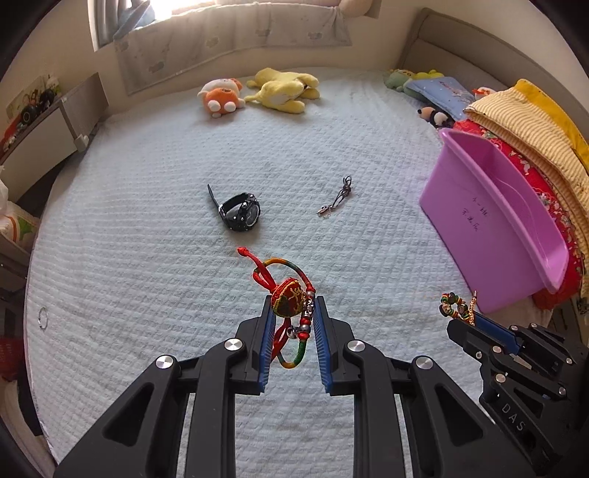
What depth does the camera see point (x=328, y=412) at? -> 24.3 centimetres
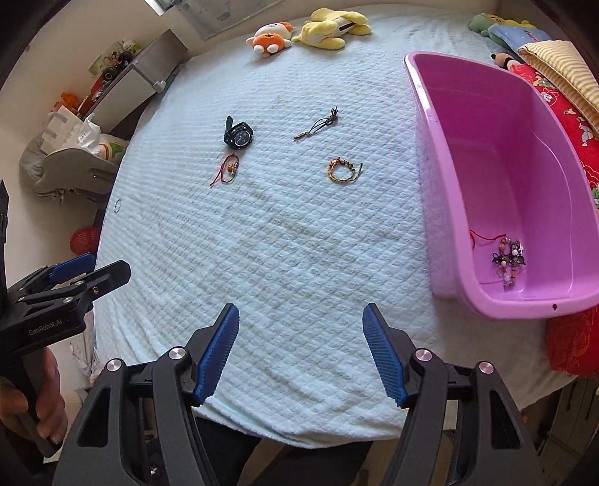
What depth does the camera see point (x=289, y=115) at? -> 46.7 centimetres
